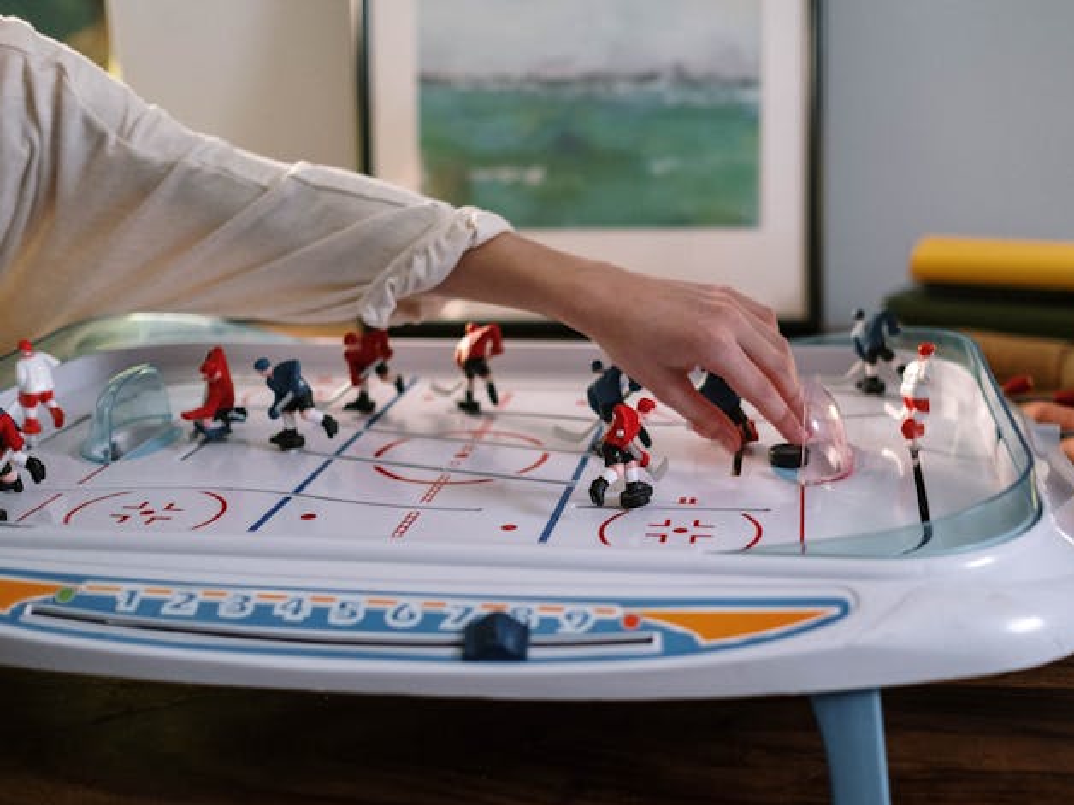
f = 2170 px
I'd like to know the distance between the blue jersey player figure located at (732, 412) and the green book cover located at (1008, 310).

0.76 meters

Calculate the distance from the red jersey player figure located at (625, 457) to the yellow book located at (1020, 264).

0.91 meters

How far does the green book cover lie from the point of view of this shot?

1.96 meters

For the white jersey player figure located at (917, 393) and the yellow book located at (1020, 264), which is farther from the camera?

The yellow book

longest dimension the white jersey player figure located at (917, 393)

0.06 meters

